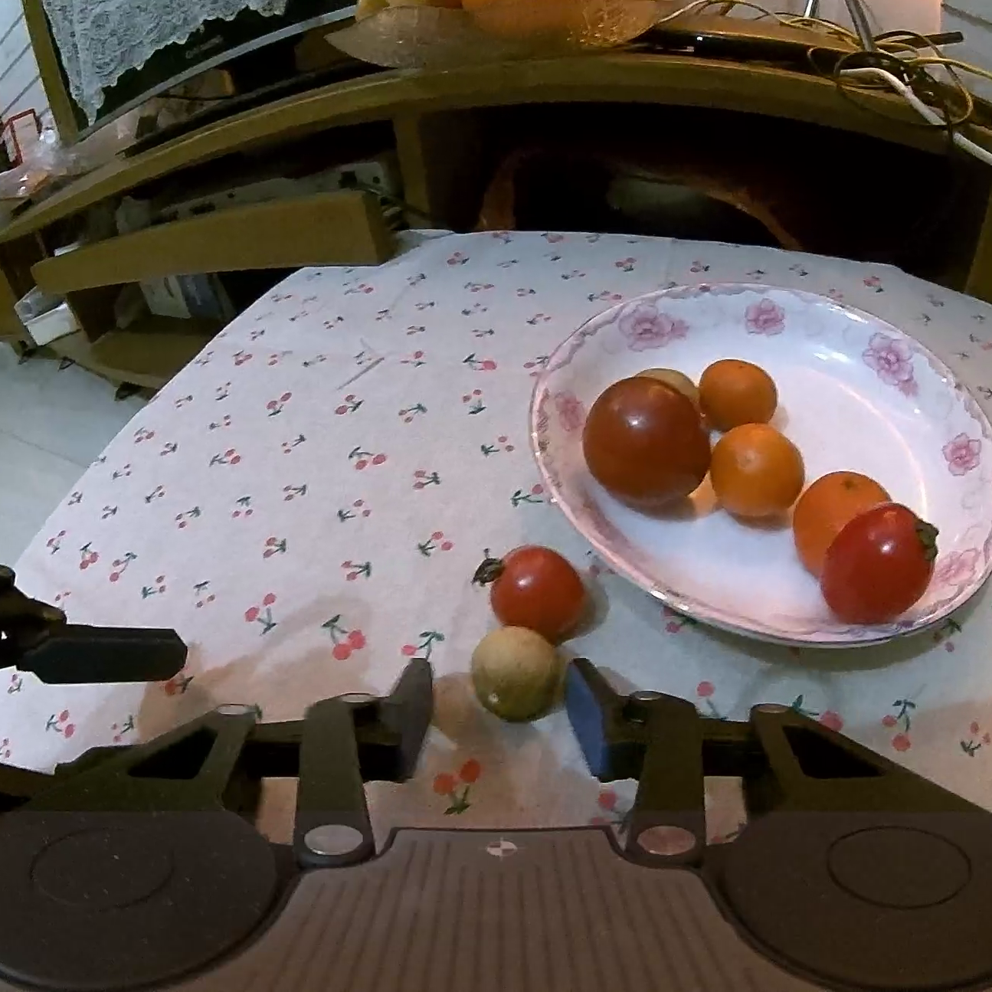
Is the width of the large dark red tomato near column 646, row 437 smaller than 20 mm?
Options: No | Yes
No
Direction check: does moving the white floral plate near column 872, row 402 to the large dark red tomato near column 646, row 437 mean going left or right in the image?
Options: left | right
left
